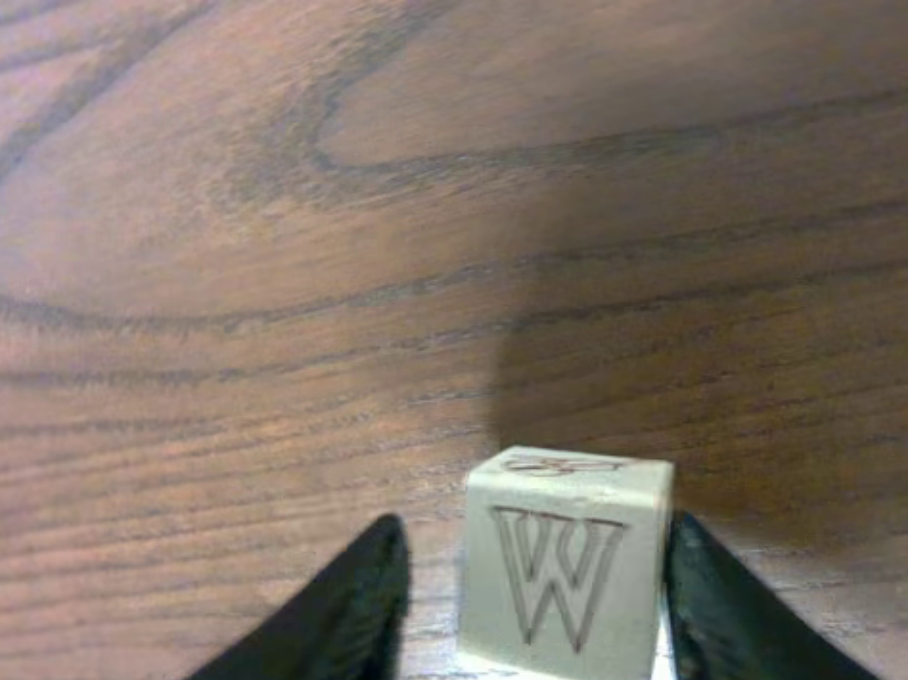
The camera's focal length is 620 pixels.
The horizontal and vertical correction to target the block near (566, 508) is 0.2 inches right and 0.4 inches up.
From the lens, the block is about 3.6 inches away.
